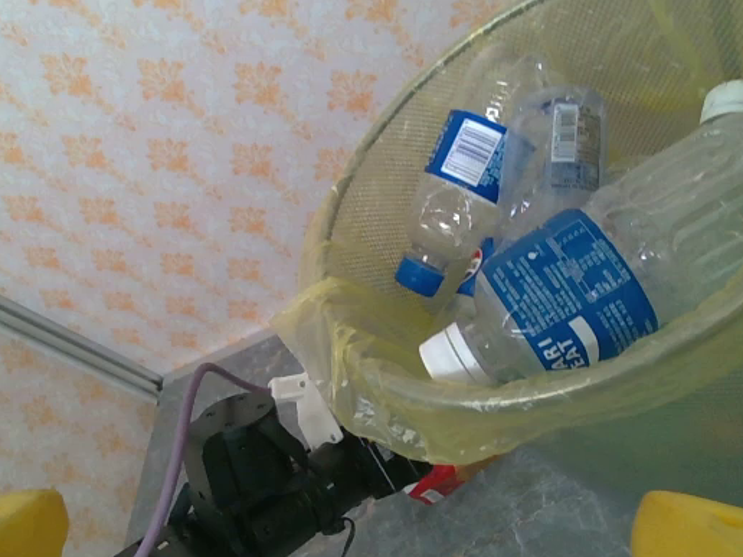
Would the bin seen at (697, 412) be left of centre in a horizontally flipped copy of this image?
Yes
Does the left side of the frame lie nearer to the bin seen at (697, 412) than the right side does?
No
